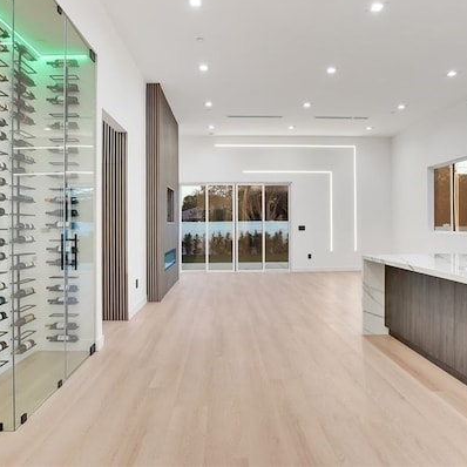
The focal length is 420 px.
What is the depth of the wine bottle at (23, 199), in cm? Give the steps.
Opposite edges: (11, 198), (35, 201)
Physical span ≈ 16.0 cm
Span in pixels = sqrt((35 - 11)^2 + (201 - 198)^2) = 24 px
Distance from the camera = focal length * physical span / span in pixels = 420 * 16.0 / 24 = 280.0 cm
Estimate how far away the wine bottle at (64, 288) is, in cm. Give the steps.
Opposite edges: (46, 287), (78, 289)
Physical span ≈ 25.5 cm
Span in pixels = sqrt((78 - 46)^2 + (289 - 287)^2) = 32 px
Distance from the camera = focal length * physical span / span in pixels = 420 * 25.5 / 32 = 334.7 cm
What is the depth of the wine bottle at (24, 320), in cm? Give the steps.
Opposite edges: (14, 325), (34, 315)
Physical span ≈ 14.9 cm
Span in pixels = sqrt((34 - 14)^2 + (325 - 315)^2) = 22 px
Distance from the camera = focal length * physical span / span in pixels = 420 * 14.9 / 22 = 284.5 cm
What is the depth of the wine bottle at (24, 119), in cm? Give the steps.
Opposite edges: (12, 114), (35, 123)
Physical span ≈ 15.9 cm
Span in pixels = sqrt((35 - 12)^2 + (123 - 114)^2) = 25 px
Distance from the camera = focal length * physical span / span in pixels = 420 * 15.9 / 25 = 267.1 cm
